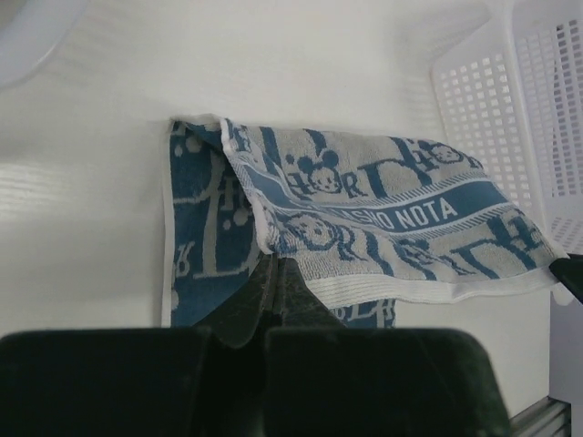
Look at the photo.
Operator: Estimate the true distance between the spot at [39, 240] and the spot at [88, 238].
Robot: I'd say 1.0 inches.
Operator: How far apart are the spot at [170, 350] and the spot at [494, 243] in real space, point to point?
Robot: Straight line: 10.7 inches.
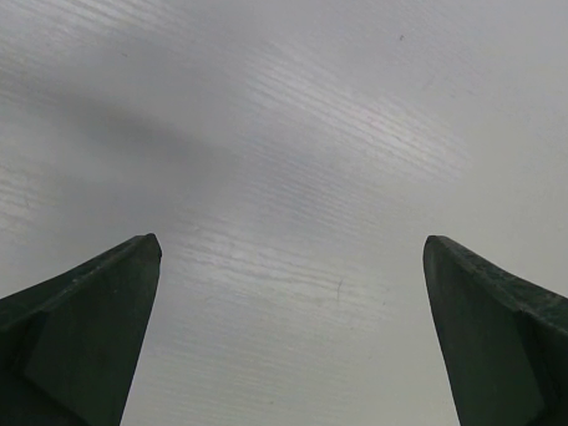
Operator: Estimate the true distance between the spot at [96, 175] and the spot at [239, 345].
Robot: I'd say 4.4 inches.
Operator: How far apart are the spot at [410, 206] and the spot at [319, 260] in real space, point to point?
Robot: Straight line: 2.3 inches.
